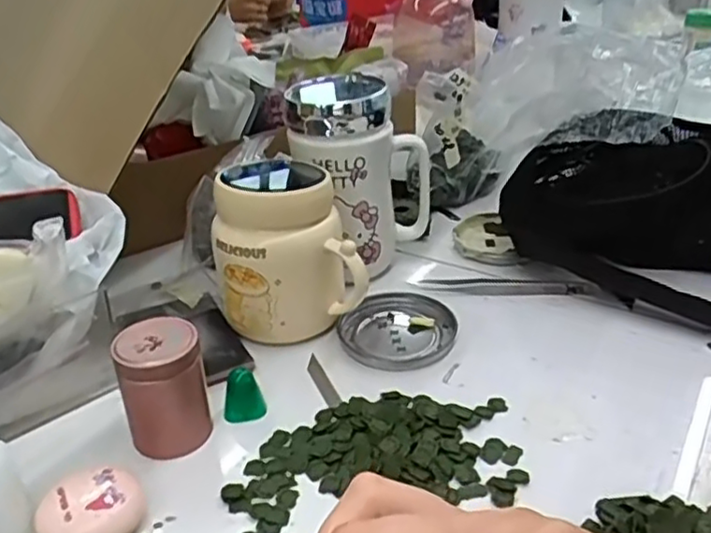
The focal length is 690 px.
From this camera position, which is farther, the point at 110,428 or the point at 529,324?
the point at 529,324

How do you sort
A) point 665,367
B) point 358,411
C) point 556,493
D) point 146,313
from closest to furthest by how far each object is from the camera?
point 556,493, point 358,411, point 665,367, point 146,313

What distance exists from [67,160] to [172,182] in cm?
10.0

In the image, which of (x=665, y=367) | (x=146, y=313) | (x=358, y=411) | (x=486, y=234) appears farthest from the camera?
(x=486, y=234)

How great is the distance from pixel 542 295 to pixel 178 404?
27.9cm

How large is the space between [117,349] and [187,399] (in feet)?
0.15

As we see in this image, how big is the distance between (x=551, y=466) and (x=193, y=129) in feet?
1.30

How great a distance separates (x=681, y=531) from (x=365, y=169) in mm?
288

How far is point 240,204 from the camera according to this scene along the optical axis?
424 mm

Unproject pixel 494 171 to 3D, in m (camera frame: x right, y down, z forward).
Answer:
(0.125, -0.085, 0.616)

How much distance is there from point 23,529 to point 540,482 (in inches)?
9.84

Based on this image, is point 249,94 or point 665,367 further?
point 249,94

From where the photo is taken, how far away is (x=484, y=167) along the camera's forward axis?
0.62 metres

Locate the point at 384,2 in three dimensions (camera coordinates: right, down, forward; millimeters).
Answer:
(43, -397, 1032)

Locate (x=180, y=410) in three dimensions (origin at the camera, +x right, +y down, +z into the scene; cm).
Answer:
(-9.4, 7.7, 36.8)

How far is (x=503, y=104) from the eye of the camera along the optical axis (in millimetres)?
731

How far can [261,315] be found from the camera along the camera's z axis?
1.460 ft

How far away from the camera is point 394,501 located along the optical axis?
0.600 feet

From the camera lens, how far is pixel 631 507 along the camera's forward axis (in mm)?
327

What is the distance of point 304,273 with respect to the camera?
0.44 metres

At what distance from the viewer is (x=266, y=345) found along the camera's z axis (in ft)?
1.51

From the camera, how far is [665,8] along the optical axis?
1326 mm

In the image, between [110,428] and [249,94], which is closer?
[110,428]
